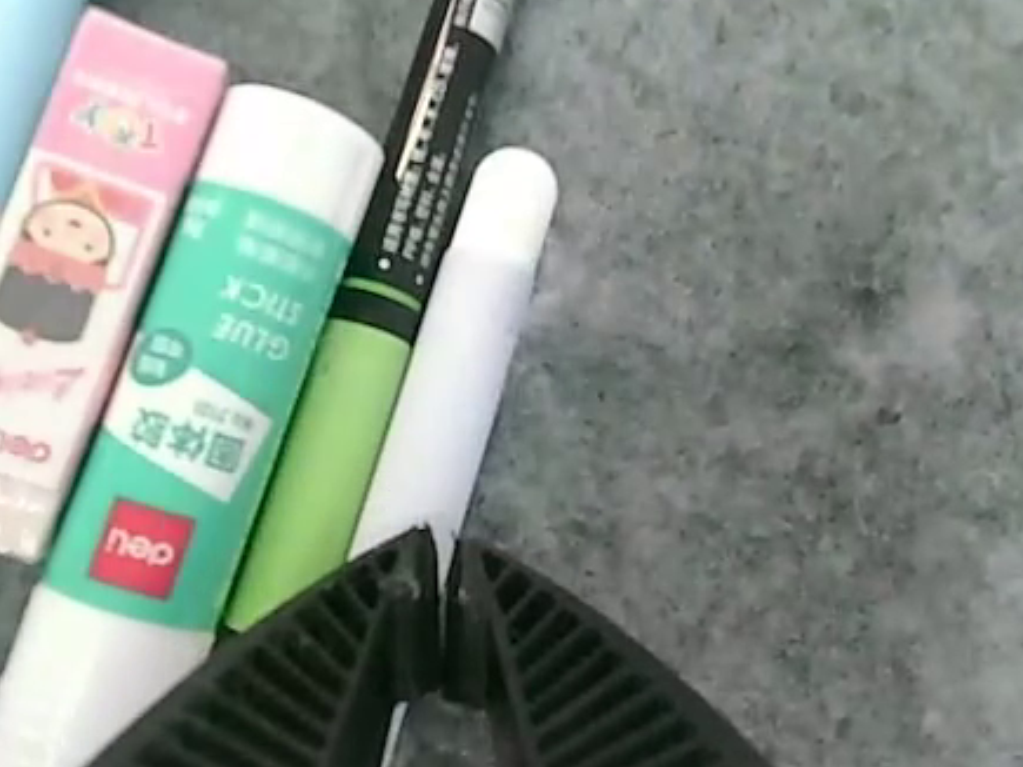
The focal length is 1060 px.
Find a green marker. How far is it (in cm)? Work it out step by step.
Position in the image: (323, 474)
Opposite edges: (362, 221), (443, 248)
Size in pixels = sqrt((443 - 362)**2 + (248 - 221)**2) = 85 px
Real size ~ 1.1 cm
Depth = focal length * real size / size in pixels = 1060 * 1.1 / 85 = 13.7 cm
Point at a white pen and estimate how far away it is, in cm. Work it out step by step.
Position in the image: (422, 485)
Opposite edges: (415, 346), (507, 374)
Size in pixels = sqrt((507 - 415)**2 + (374 - 346)**2) = 96 px
Real size ~ 1.2 cm
Depth = focal length * real size / size in pixels = 1060 * 1.2 / 96 = 13.2 cm
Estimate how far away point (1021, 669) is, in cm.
16.1
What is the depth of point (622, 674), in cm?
10.2
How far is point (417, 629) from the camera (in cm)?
11.6
